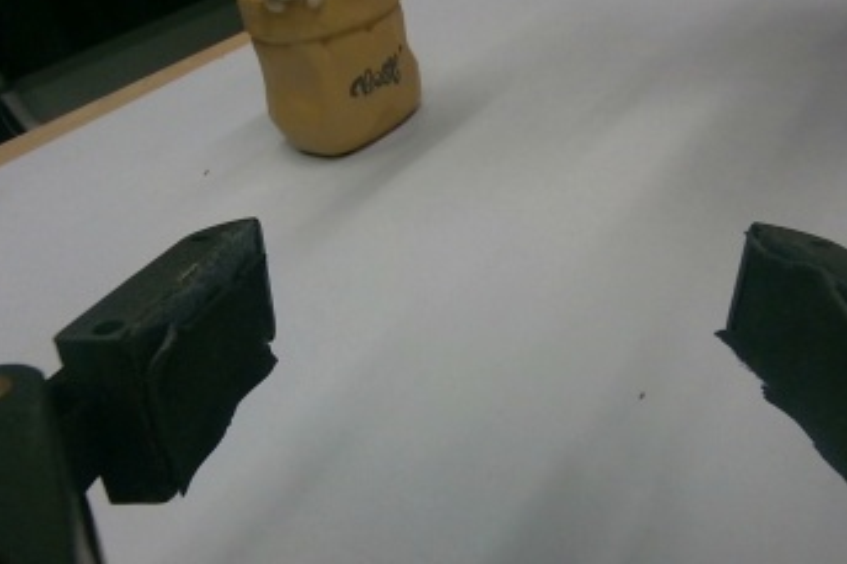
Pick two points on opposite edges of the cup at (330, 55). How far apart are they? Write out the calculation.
Real span ~ 7.2 cm
Edge pixels: (262, 70), (404, 39)
Span in pixels = sqrt((404 - 262)**2 + (70 - 39)**2) = 145 px
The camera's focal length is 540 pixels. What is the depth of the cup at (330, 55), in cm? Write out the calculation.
Depth = focal length * real span / span in pixels = 540 * 7.2 / 145 = 26.8 cm
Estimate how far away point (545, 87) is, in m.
0.30
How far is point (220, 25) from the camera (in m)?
1.67
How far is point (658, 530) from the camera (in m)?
0.13
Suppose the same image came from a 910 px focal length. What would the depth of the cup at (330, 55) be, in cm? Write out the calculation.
Depth = focal length * real span / span in pixels = 910 * 7.2 / 145 = 45.2 cm
